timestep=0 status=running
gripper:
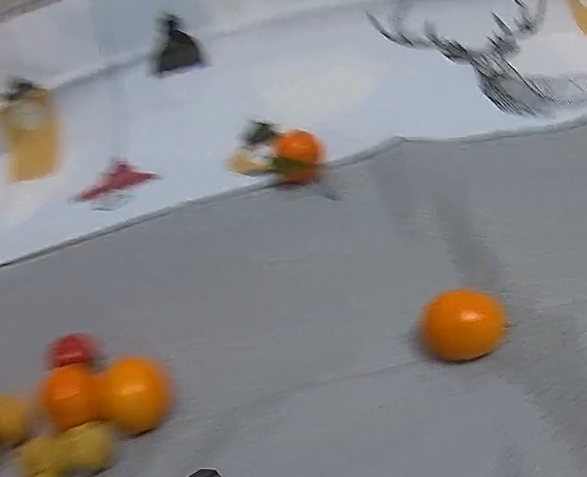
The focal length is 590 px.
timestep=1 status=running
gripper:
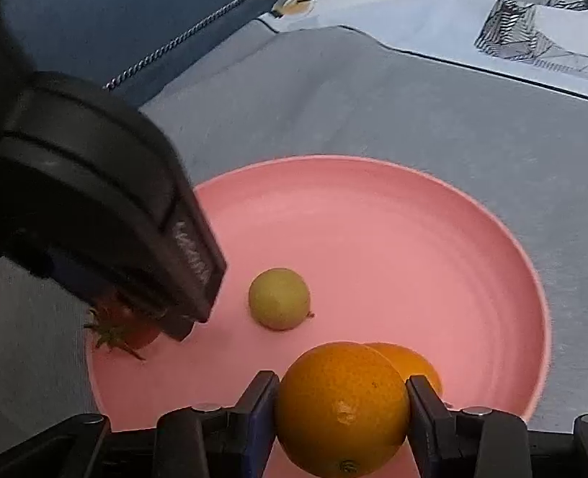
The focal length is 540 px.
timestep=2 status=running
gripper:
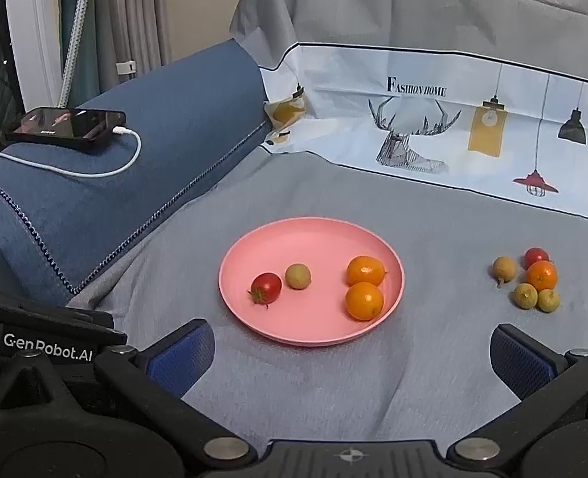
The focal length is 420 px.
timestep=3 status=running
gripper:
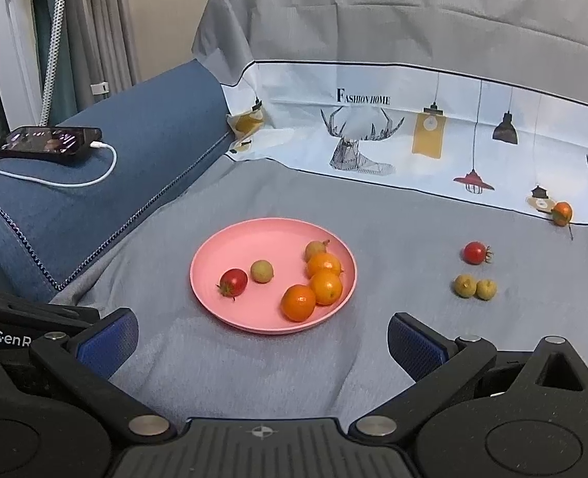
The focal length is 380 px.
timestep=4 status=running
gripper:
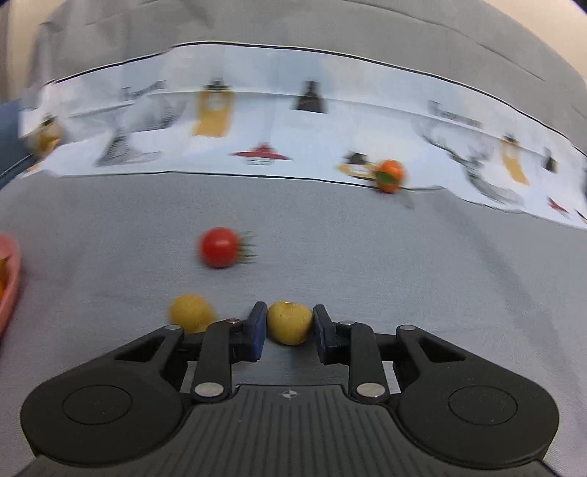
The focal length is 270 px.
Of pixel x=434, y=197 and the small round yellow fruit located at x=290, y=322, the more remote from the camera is pixel x=434, y=197.
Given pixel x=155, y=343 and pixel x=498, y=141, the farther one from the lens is pixel x=498, y=141.
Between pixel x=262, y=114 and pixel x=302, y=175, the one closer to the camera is pixel x=302, y=175.
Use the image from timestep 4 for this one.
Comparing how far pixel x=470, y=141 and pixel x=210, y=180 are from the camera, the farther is pixel x=470, y=141.
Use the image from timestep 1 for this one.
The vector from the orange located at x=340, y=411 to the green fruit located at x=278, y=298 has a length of 115 mm.
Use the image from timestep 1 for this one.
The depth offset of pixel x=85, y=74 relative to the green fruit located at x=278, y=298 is 120 mm.
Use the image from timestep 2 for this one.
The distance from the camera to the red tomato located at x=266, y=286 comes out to 434 mm.
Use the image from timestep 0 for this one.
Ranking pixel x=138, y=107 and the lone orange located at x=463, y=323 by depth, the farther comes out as pixel x=138, y=107.
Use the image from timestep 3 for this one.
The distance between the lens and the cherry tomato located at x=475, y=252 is 480 mm.
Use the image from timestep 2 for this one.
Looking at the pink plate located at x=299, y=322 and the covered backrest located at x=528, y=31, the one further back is the covered backrest.
